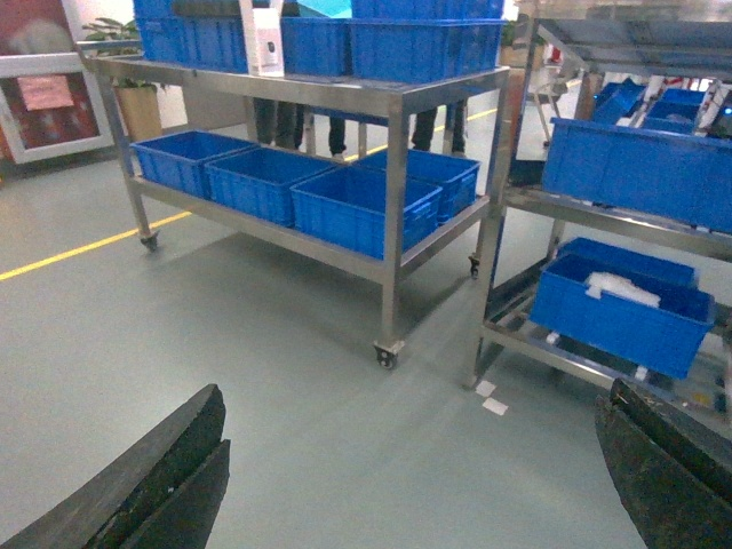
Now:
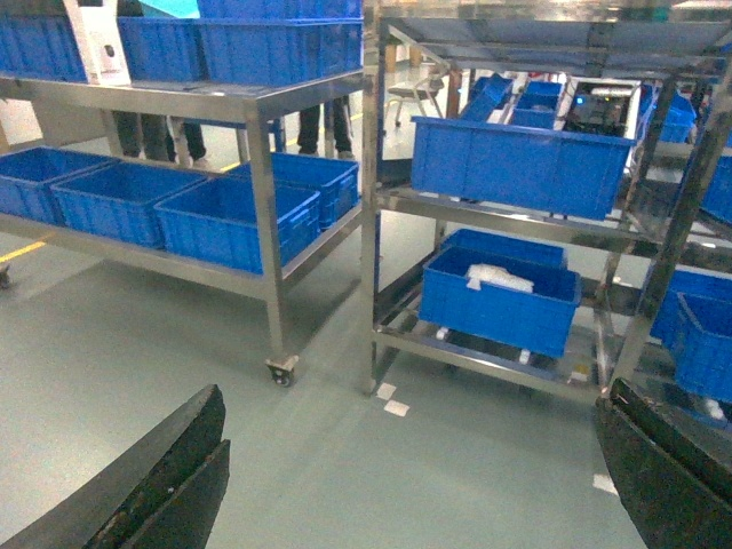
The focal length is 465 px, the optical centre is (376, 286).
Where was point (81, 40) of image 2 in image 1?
[249, 37]
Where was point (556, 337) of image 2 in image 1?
[680, 358]
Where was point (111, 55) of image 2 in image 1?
[272, 51]
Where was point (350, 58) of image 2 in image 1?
[487, 59]
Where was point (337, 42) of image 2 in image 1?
[476, 43]
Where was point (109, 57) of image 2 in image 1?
[270, 53]
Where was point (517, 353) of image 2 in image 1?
[633, 369]
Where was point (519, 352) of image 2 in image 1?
[636, 368]
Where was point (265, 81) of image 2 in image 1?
[406, 78]
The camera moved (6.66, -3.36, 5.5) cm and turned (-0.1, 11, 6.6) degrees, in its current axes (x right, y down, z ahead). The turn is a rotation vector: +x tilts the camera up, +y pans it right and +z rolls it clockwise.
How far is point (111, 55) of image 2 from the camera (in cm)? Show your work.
In image 1: (272, 51)
Lens distortion: small
Without the rotation = (272, 51) rotated by (0.1, -11, -6.6) degrees = (144, 53)
Parallax in x = 144 - 111 = 33 px
Pixels from centre = 144 - 376 = -232 px
Depth = (focal length · move right - pixels from centre · move ahead) / parallax = (465 · 6.66 - (-232) · 5.5) / 33 = (3096.9 - (-1276)) / 33 = 4372.9 / 33 = 132.5 cm
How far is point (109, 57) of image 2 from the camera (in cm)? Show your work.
In image 1: (270, 53)
Lens distortion: small
Without the rotation = (270, 53) rotated by (0.1, -11, -6.6) degrees = (142, 55)
Parallax in x = 142 - 109 = 33 px
Pixels from centre = 142 - 376 = -234 px
Depth = (focal length · move right - pixels from centre · move ahead) / parallax = (465 · 6.66 - (-234) · 5.5) / 33 = (3096.9 - (-1287)) / 33 = 4383.9 / 33 = 132.8 cm
